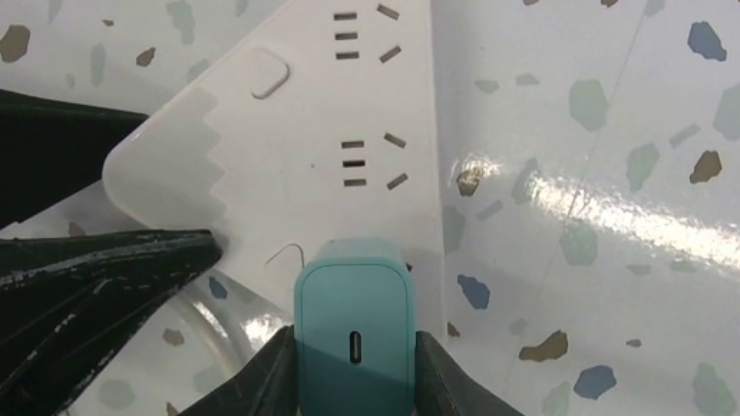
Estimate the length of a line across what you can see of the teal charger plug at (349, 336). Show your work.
True span ~ 2.7 cm
Edge pixels: (296, 336), (415, 336)
Apparent span = 415 - 296 = 119 px
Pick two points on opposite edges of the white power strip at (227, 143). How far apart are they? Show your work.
True span ~ 10.8 cm
Edge pixels: (115, 150), (434, 132)
Apparent span = sqrt((434 - 115)**2 + (150 - 132)**2) = 320 px
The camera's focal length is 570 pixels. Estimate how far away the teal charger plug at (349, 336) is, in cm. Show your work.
Distance from the camera = focal length * true span / apparent span = 570 * 2.7 / 119 = 12.9 cm
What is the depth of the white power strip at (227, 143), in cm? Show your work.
Distance from the camera = focal length * true span / apparent span = 570 * 10.8 / 320 = 19.2 cm
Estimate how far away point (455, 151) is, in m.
0.215
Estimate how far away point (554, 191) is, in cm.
20.9
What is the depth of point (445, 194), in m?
0.218
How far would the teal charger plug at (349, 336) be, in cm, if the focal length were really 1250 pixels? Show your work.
Distance from the camera = focal length * true span / apparent span = 1250 * 2.7 / 119 = 28.4 cm
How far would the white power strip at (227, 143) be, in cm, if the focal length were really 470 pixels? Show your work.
Distance from the camera = focal length * true span / apparent span = 470 * 10.8 / 320 = 15.9 cm
